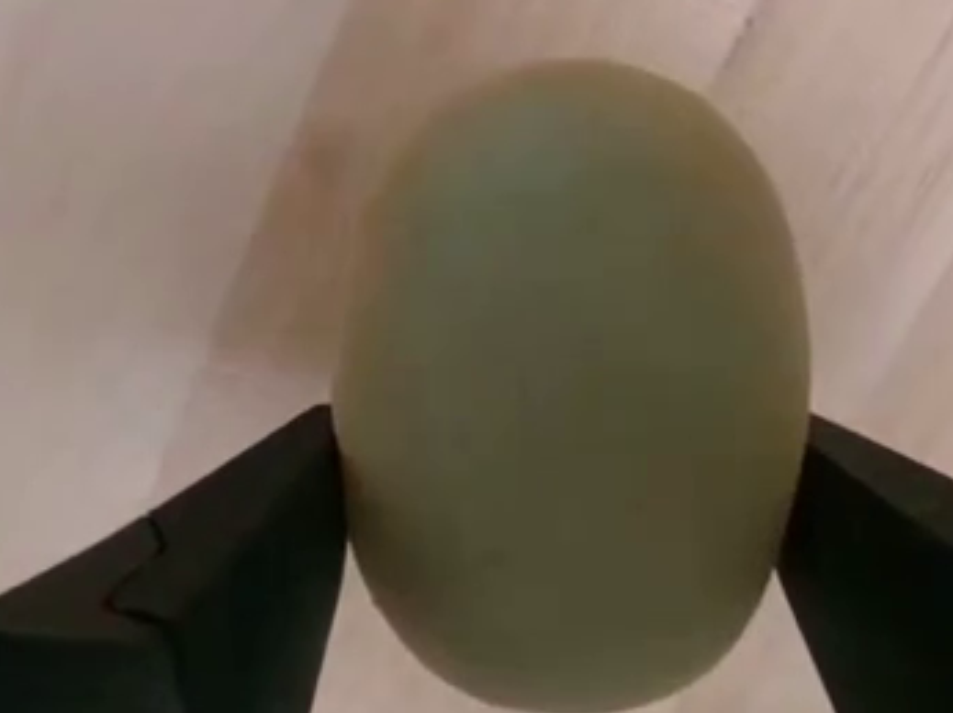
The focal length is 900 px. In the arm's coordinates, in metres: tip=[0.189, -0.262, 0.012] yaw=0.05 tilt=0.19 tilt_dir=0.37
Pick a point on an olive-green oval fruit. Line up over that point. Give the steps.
Olive-green oval fruit: at (574, 375)
Spot straight below the gripper: (561, 453)
Offset right in the picture ≈ -0.006 m
Offset up in the picture ≈ 0.020 m
Picture right, in the arm's axes = (cos(yaw), sin(yaw)) = (cos(0.05), sin(0.05)) = (0.999, 0.050)
Picture up, in the arm's axes = (-sin(yaw), cos(yaw)) = (-0.050, 0.999)
Move = offset right × picture right + offset up × picture up = -0.006 × (0.999, 0.050) + 0.020 × (-0.050, 0.999) = (-0.007, 0.020) m
Goal = tip + move = (0.189, -0.262) + (-0.007, 0.020) = (0.182, -0.242) m
Distance to move = √((-0.007)² + 0.020²) = 0.021 m
Lined up before moving (within 0.02 m)? 0.021 ≥ 0.02, so no
